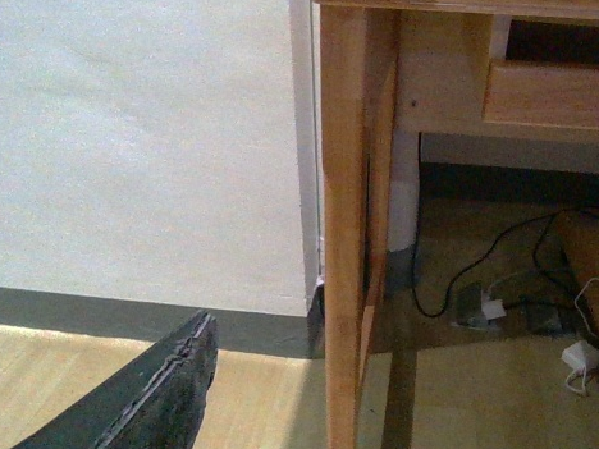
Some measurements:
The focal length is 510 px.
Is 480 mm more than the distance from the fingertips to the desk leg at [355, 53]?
yes

